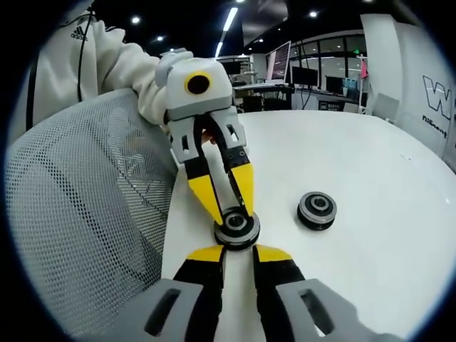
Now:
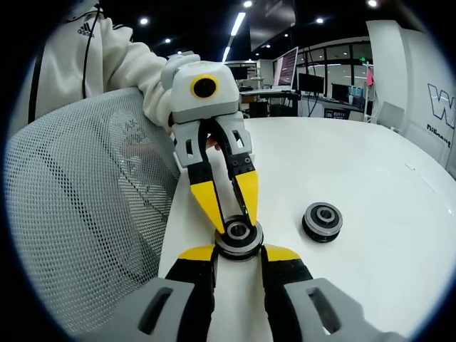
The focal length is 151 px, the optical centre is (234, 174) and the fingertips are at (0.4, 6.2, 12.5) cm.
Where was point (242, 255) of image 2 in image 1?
[240, 245]
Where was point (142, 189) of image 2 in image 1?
[140, 188]
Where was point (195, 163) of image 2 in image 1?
[192, 158]
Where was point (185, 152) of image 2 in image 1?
[181, 148]
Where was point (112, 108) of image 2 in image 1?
[108, 110]
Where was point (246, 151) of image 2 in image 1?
[241, 144]
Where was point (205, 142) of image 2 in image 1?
[200, 137]
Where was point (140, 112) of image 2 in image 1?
[135, 112]
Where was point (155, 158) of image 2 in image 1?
[152, 156]
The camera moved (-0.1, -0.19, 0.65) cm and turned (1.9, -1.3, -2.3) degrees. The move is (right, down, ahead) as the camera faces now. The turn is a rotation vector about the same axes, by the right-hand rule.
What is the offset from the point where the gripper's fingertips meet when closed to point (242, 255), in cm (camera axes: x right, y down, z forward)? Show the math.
Same point in image 1: (240, 245)
Lens distortion: small
Corrected for the turn = (240, 245) rotated by (-1.9, 1.3, 2.3) degrees = (241, 252)
Parallax in y = 252 - 255 = -3 px, too small to triangulate
Depth by eye ~ 10.9 cm
Right of the camera ~ 0.6 cm
Down from the camera ~ 6.5 cm
Offset = (right, down, depth) - fingertips = (0.6, 6.5, 10.9) - (0.4, 6.2, 12.5) = (0.2, 0.3, -1.6) cm
Would closing now pinch that exact spot? yes
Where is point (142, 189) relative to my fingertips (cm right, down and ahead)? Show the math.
Same point in image 1: (140, 188)
Lens distortion: too large to triangulate
Depth by eye ~ 17.0 cm
Right of the camera ~ -12.0 cm
Down from the camera ~ 2.0 cm
Offset = (right, down, depth) - fingertips = (-12.0, 2.0, 17.0) - (0.4, 6.2, 12.5) = (-12.4, -4.2, 4.5) cm
Would closing now pinch that exact spot? no
